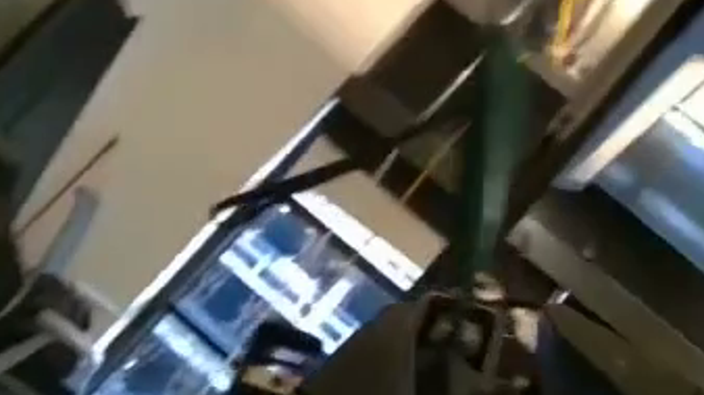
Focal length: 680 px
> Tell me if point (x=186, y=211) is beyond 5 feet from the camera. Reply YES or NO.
YES
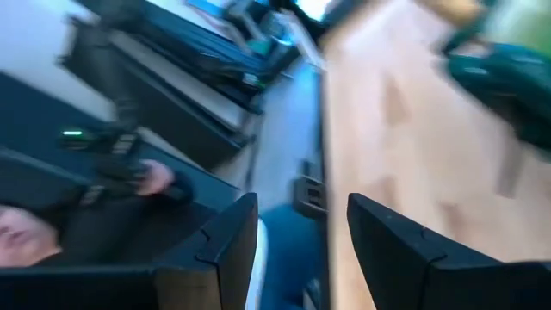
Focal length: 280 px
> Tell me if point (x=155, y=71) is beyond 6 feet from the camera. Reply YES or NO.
YES
